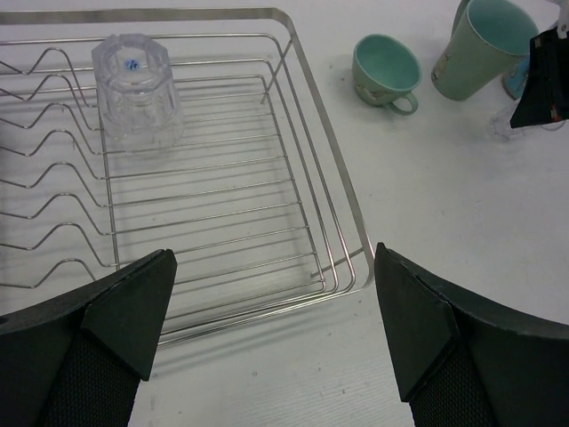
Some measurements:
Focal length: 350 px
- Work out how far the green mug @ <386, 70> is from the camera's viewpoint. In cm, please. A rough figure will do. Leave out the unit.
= 48
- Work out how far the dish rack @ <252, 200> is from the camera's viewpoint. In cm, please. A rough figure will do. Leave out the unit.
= 40
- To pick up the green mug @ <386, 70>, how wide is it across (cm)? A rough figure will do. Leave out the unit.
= 9
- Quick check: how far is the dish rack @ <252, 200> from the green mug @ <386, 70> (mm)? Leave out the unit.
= 270
